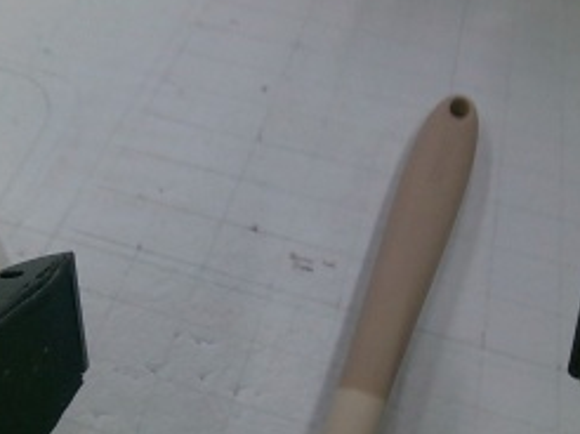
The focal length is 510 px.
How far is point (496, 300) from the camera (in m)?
0.17
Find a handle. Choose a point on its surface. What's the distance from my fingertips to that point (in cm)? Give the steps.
Where the fingertips would meet: pixel (319, 279), depth ~ 11.4 cm
Handle: pixel (439, 159), depth ~ 17.9 cm
Forward = object depth - fingertip depth = 17.9 - 11.4 = 6.5 cm
Right of the fingertips ~ 4.8 cm
Down from the fingertips ~ -3.8 cm
Total distance = sqrt(forward**2 + right**2 + down**2) = sqrt(6.5**2 + 4.8**2 + (-3.8)**2) = 8.9 cm
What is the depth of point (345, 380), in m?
0.14
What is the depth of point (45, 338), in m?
0.07
